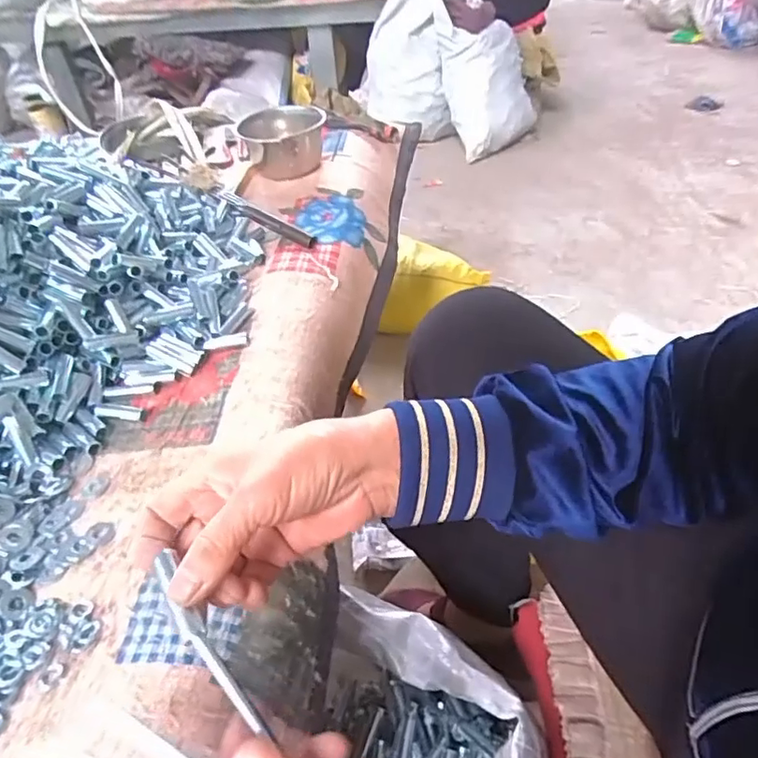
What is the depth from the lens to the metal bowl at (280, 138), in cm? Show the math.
Opposite edges: (235, 128), (323, 128)
Physical size across the line of sight ≈ 12.1 cm
Size in the image = 323 - 235 = 88 px
Focal length ≈ 580 px
Depth = focal length × physical size / size in the image = 580 × 12.1 / 88 = 79.8 cm
